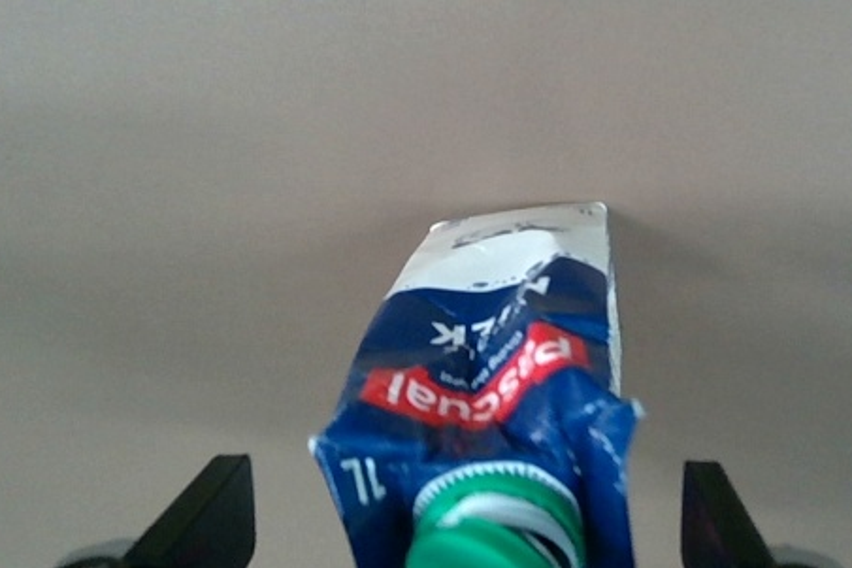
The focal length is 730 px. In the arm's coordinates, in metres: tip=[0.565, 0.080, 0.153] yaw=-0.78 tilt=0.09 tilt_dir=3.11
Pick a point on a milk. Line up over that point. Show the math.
Milk: at (491, 399)
Going straight down, the gripper lands at: (475, 478)
Gap right in the image ≈ 0.005 m
Gap up in the image ≈ 0.026 m
Image right, in the arm's axes = (cos(yaw), sin(yaw)) = (cos(-0.78), sin(-0.78)) = (0.711, -0.703)
Image up, in the arm's axes = (-sin(yaw), cos(yaw)) = (0.703, 0.711)
Move = gap right × image right + gap up × image up = 0.005 × (0.711, -0.703) + 0.026 × (0.703, 0.711) = (0.022, 0.015) m
Target = tip + move = (0.565, 0.080) + (0.022, 0.015) = (0.587, 0.095) m
Length of the move = √(0.022² + 0.015²) = 0.027 m
Already lined up (within 0.02 m)? 0.027 ≥ 0.02, so no
